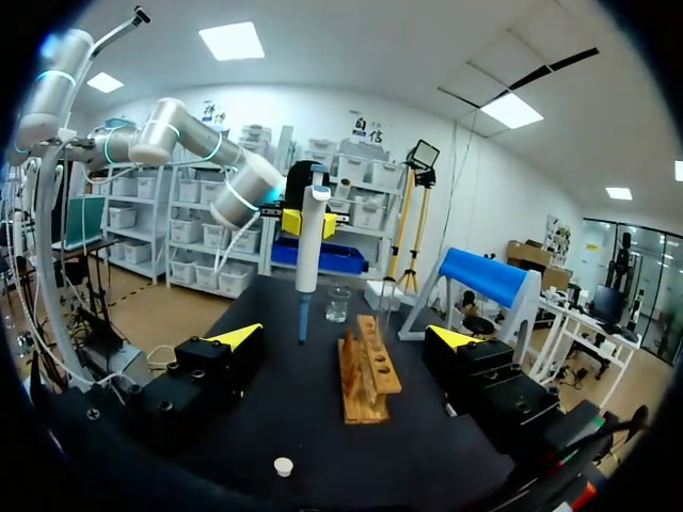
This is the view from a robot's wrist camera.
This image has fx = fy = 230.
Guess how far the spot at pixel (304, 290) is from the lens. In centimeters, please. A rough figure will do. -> Approx. 25 centimeters.
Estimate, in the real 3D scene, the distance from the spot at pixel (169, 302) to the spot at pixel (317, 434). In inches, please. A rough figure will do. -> Approx. 89 inches.
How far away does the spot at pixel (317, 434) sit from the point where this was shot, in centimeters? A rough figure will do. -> Approx. 24 centimeters.
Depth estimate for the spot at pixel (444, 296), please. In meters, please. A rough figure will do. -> Approx. 2.83 meters.
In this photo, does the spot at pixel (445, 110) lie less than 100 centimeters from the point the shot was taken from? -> No.
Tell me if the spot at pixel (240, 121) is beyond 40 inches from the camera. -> Yes.
